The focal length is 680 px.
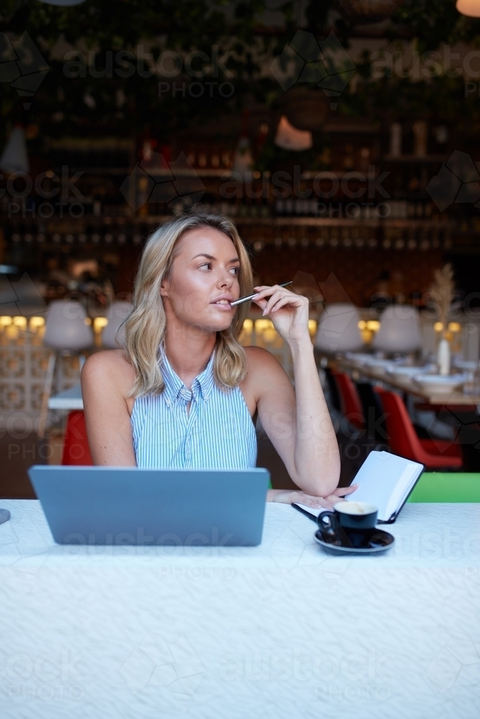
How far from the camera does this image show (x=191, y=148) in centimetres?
794

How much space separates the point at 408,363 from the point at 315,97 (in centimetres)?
187

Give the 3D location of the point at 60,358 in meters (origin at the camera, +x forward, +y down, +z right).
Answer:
(5.76, -0.01, -1.51)

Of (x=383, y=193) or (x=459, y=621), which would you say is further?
(x=383, y=193)

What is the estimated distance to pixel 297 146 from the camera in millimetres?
5292

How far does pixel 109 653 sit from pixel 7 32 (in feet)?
13.5

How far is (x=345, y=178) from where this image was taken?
25.6 ft

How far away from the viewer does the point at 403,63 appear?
6817 mm

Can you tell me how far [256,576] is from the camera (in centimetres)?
88

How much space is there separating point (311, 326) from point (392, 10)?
312 centimetres

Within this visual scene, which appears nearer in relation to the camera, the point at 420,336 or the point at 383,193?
the point at 420,336

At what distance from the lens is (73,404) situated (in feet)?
8.73

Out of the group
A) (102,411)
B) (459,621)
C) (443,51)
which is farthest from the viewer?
(443,51)

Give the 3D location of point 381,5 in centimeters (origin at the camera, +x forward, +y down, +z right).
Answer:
(302, -156, 62)

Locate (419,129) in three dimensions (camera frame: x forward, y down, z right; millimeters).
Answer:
(7729, -2610, 2028)

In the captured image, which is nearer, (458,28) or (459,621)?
(459,621)

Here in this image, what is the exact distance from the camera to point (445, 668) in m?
0.87

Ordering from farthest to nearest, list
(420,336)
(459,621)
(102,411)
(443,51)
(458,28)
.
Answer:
(443,51) → (420,336) → (458,28) → (102,411) → (459,621)

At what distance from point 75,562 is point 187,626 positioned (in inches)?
6.6

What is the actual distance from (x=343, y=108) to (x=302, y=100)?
33 cm

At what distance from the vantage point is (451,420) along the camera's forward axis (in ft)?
14.2

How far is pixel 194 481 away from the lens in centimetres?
86

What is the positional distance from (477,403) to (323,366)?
8.40 ft
